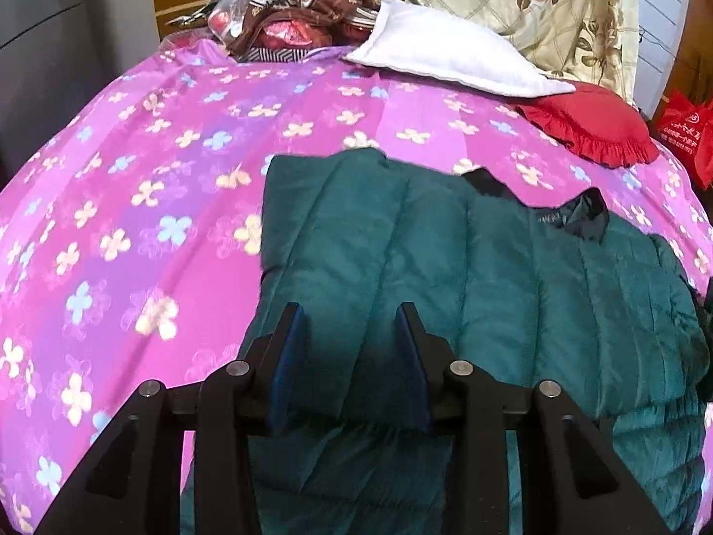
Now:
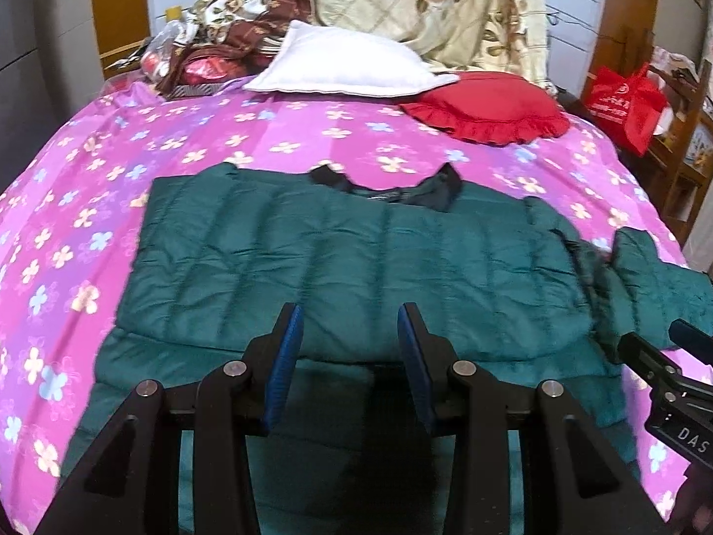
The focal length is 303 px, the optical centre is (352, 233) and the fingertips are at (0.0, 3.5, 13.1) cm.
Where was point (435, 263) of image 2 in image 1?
[609, 303]
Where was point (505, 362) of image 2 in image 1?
[636, 409]
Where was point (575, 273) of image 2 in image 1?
[698, 321]
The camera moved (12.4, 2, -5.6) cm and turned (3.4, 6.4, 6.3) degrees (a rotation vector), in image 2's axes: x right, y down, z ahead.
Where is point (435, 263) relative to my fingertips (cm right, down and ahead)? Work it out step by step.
In image 1: (609, 303)
Lens distortion: too large to triangulate
Depth ≈ 23.2 cm
Right of the camera ≈ 6.6 cm
Down from the camera ≈ 2.3 cm
From the fingertips = (right, down, depth) - fingertips = (6.6, 2.3, 23.2) - (0.0, 3.5, 13.1) = (6.6, -1.2, 10.1) cm
If I closed now, would that point be between the fingertips? no
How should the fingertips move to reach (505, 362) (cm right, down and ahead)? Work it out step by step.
In image 1: (636, 409)
Lens distortion: too large to triangulate
Depth ≈ 19.2 cm
Right of the camera ≈ 11.5 cm
Down from the camera ≈ 9.7 cm
From the fingertips = (right, down, depth) - fingertips = (11.5, 9.7, 19.2) - (0.0, 3.5, 13.1) = (11.5, 6.2, 6.1) cm
If I closed now, would that point be between the fingertips? no
